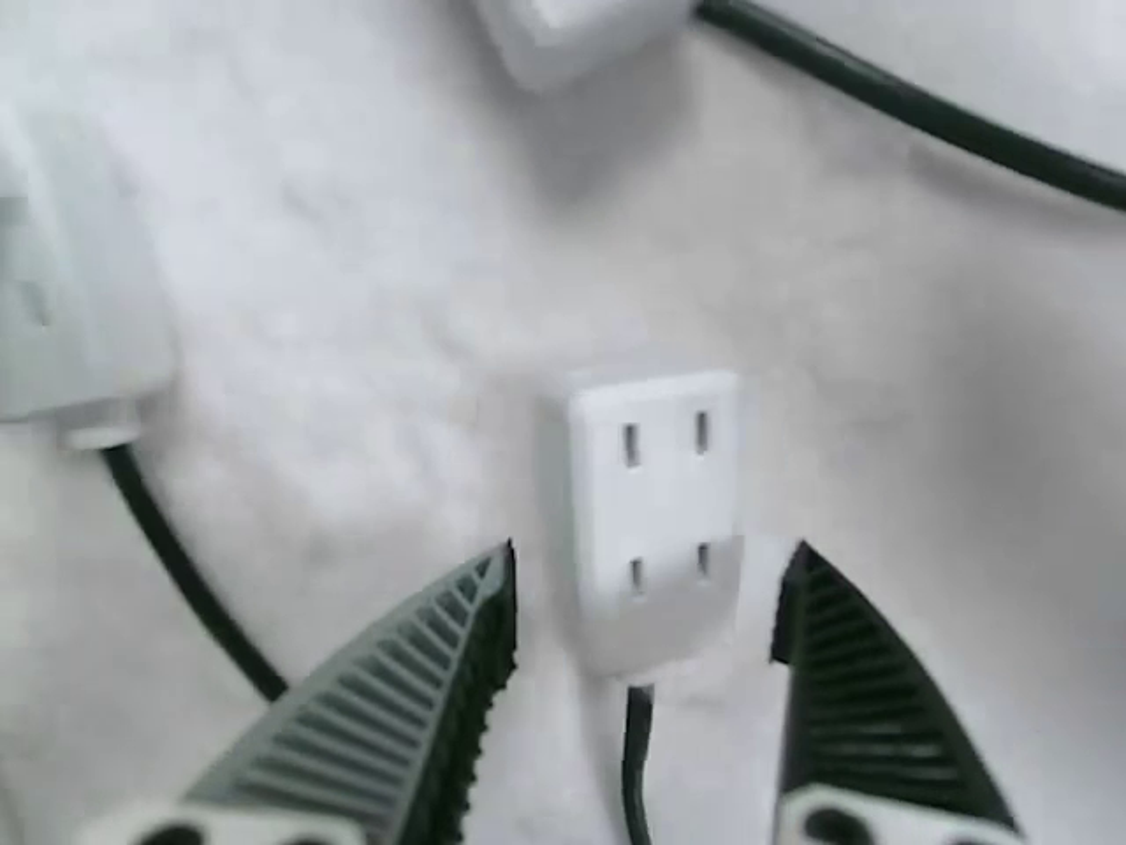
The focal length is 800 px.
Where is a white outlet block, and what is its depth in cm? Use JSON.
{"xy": [639, 440], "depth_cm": 12.6}
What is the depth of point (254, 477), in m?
0.146
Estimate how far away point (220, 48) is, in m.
0.122
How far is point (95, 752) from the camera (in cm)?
17.1
